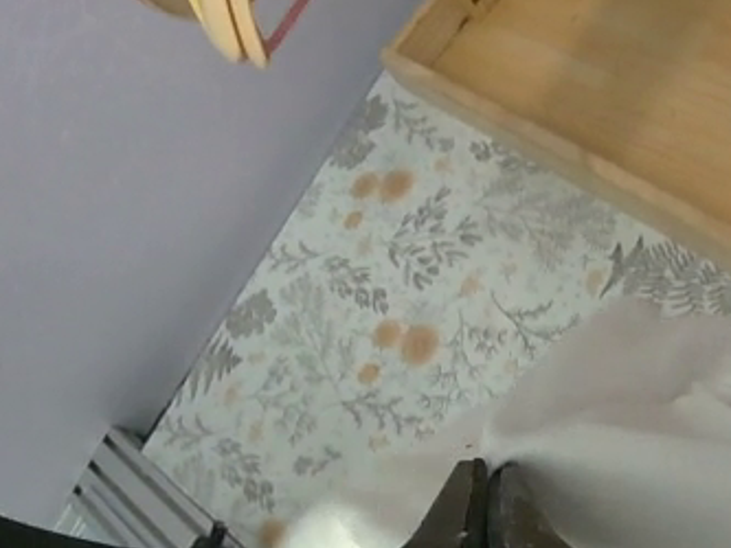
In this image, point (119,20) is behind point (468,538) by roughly 28in.
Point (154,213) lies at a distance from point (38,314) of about 6in.
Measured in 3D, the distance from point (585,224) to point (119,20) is 18in.
